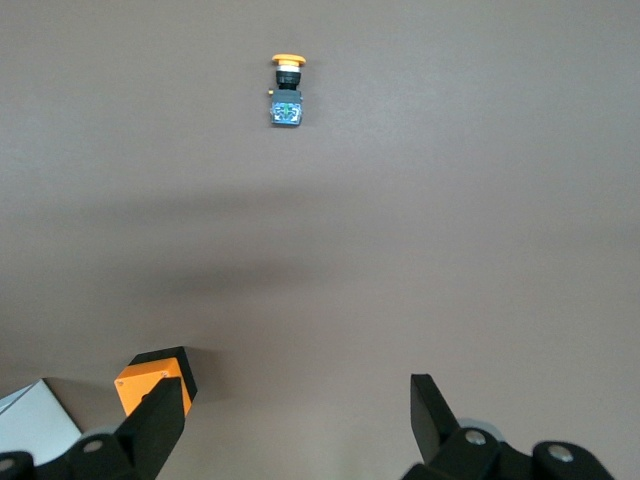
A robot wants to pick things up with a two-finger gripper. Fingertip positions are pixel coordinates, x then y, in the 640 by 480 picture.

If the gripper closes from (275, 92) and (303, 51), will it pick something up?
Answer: No

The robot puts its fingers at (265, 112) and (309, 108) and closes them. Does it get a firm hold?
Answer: Yes

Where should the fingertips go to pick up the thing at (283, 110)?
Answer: [[262, 89], [310, 93]]

